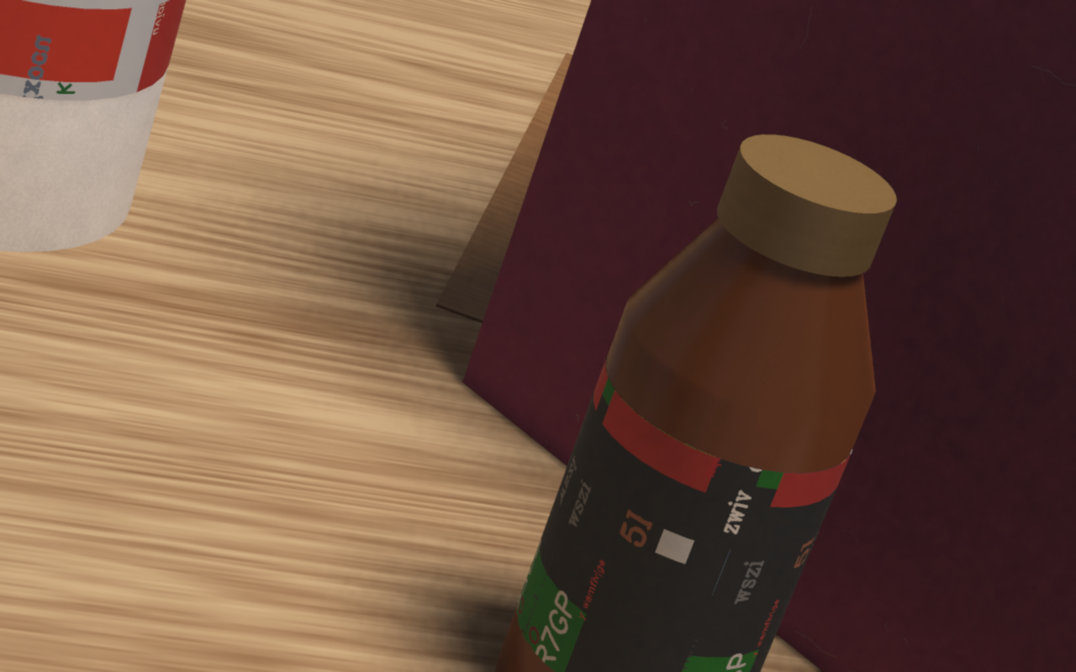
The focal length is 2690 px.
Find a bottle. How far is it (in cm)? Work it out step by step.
Position in the image: (714, 431)
Endpoints: (596, 385), (841, 475)
Size in the image = √((841 − 596)² + (475 − 385)²) = 261 px
Physical size ≈ 4.9 cm
Depth = focal length × physical size / size in the image = 2690 × 4.9 / 261 = 50.5 cm
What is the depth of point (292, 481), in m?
0.576
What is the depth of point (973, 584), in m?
0.543
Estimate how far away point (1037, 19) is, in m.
0.517
